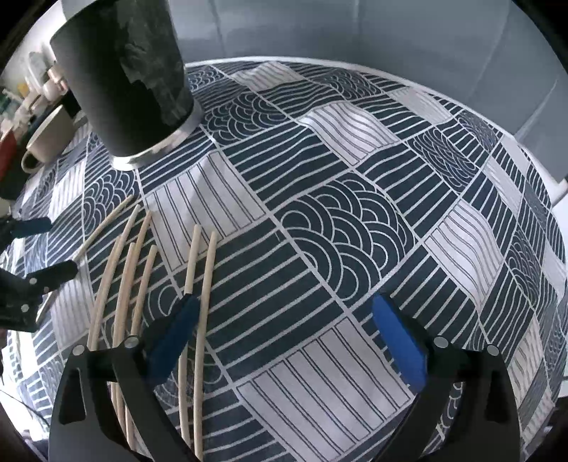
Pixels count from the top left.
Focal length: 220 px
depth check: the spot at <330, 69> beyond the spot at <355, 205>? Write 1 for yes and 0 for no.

1

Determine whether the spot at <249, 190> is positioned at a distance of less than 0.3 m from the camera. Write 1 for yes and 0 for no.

1

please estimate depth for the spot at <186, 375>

0.098 m.

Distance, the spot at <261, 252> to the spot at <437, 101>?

0.324 m.

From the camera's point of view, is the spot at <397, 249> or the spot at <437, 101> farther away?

The spot at <437, 101>.

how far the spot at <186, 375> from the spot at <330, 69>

0.369 m.

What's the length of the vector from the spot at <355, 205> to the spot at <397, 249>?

0.041 m.

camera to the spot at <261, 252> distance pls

0.130 m.

